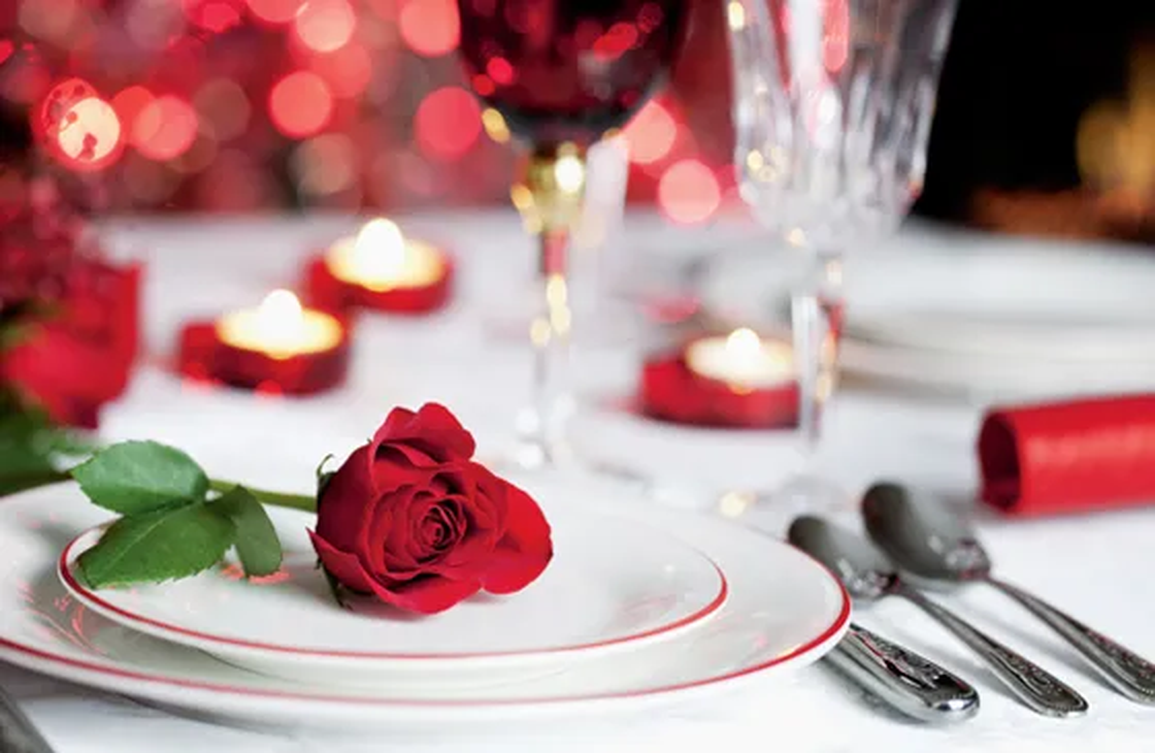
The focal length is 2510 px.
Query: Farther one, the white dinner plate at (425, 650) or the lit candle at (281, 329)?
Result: lit candle
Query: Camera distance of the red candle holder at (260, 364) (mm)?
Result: 999
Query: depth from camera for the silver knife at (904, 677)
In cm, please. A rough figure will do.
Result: 66
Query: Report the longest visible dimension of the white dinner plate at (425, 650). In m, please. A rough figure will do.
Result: 0.17
